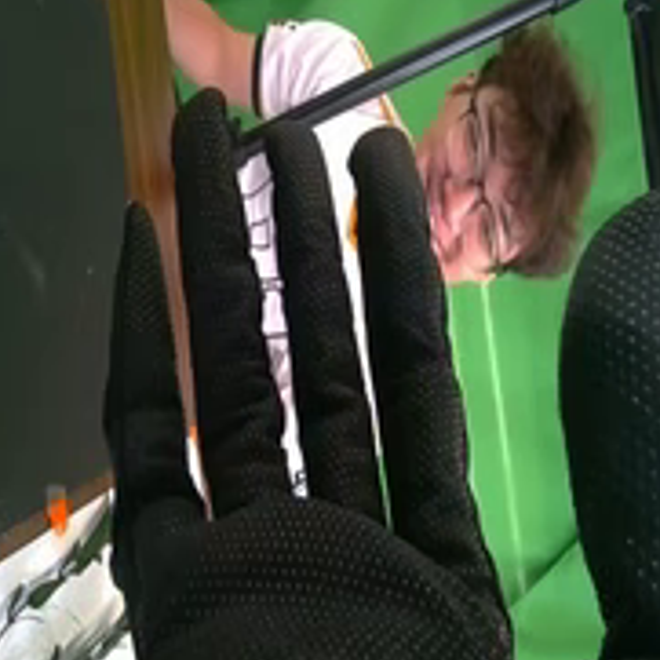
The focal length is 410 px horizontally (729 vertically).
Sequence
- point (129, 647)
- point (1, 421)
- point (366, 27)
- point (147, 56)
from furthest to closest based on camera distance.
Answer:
point (366, 27) > point (147, 56) > point (129, 647) > point (1, 421)

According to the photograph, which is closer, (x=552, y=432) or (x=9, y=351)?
(x=9, y=351)

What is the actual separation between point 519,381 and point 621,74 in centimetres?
51.1

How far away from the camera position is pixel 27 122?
248mm

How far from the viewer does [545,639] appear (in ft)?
4.564

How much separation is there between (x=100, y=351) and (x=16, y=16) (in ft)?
0.440

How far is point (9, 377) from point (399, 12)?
3.565 ft

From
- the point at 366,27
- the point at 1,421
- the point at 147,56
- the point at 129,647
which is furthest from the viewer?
the point at 366,27

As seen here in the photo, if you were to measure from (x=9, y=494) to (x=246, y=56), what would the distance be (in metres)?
0.596

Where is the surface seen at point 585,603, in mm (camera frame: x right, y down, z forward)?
(819, 497, 1375)

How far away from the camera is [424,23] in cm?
110.9

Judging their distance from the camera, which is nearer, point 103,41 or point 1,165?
point 1,165

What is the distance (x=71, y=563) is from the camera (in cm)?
24.4

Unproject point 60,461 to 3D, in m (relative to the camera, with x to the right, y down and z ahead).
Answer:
(-0.168, 0.046, 0.244)

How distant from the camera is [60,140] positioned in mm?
276

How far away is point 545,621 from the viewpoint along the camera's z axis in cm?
139.4

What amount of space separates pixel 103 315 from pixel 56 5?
13.3 centimetres

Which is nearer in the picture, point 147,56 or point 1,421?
point 1,421

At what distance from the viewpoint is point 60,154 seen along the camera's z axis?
0.274m

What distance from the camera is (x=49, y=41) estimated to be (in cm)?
27.6

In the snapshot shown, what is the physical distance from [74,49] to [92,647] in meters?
0.247

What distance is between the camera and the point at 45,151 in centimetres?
26.1

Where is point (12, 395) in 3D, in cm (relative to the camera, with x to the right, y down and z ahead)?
(-17.6, 2.1, 21.6)
